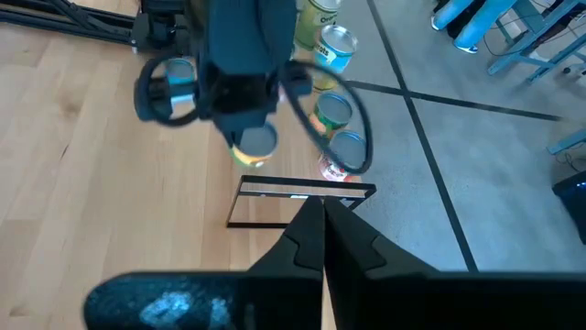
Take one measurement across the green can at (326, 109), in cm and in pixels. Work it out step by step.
Physical span ≈ 5.8 cm
Edges: (317, 100), (343, 126)
Span in the image = sqrt((343 - 317)^2 + (126 - 100)^2) = 37 px
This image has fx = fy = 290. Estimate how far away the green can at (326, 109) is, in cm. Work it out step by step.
Distance = focal length * physical span / span in the image = 290 * 5.8 / 37 = 45.5 cm
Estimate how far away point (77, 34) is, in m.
0.63
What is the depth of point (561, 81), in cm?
336.5
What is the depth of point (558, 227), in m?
2.09
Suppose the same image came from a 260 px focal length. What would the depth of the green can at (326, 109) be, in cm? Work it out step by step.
Distance = focal length * physical span / span in the image = 260 * 5.8 / 37 = 40.8 cm
